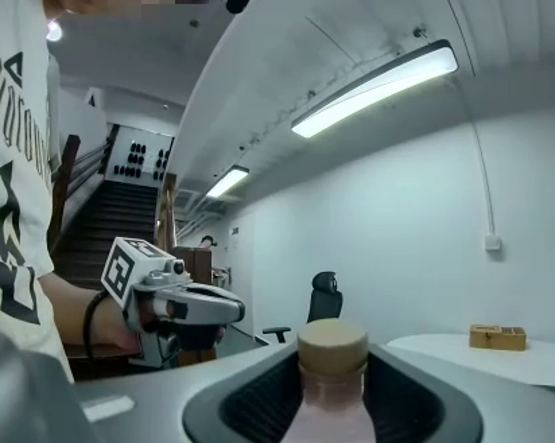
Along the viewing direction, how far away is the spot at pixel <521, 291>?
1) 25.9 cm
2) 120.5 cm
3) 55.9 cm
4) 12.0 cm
3
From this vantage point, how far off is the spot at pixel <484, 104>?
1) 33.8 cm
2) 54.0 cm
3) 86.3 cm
3
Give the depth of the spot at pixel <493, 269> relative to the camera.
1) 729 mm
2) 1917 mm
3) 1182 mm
1
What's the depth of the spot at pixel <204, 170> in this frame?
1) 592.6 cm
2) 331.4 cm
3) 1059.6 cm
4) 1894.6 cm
2
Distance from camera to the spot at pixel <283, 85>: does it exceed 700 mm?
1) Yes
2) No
1
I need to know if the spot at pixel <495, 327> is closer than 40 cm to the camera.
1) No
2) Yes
1
